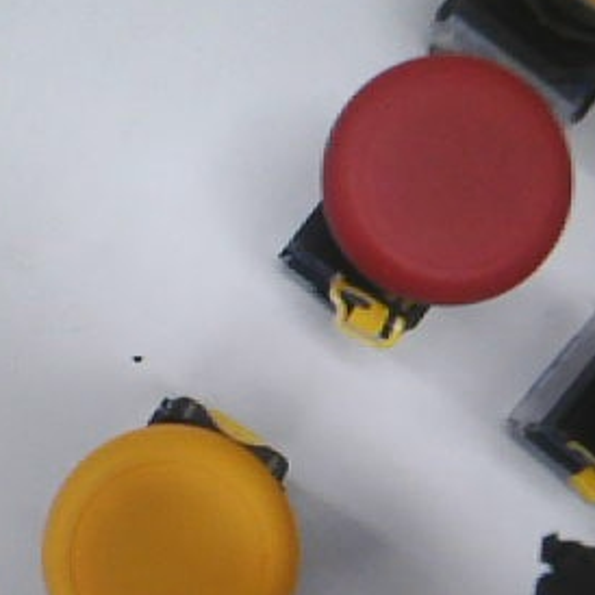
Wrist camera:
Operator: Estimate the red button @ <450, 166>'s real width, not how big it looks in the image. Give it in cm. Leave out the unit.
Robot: 3.7
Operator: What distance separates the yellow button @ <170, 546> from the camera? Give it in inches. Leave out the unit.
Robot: 6.2
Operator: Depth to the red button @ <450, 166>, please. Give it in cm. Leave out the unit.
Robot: 16.0
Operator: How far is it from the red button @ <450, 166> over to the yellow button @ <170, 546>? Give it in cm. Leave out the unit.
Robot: 7.0
